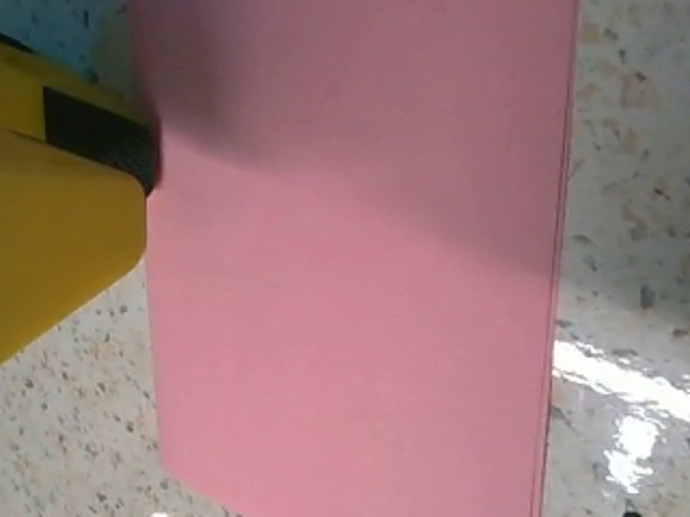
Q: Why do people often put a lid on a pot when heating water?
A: A lid traps heat and steam, so the water boils sooner.
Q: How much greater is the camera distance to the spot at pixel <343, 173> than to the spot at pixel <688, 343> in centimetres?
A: about 3.3 cm
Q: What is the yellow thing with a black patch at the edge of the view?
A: Part of the robot's gripper
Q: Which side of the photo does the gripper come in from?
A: It comes in from the left side.
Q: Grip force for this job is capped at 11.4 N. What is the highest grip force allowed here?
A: The grip force must not go above 11.4 N.
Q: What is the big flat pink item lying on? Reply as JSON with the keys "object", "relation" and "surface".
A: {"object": "flat pink item", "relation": "on", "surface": "speckled pale surface"}
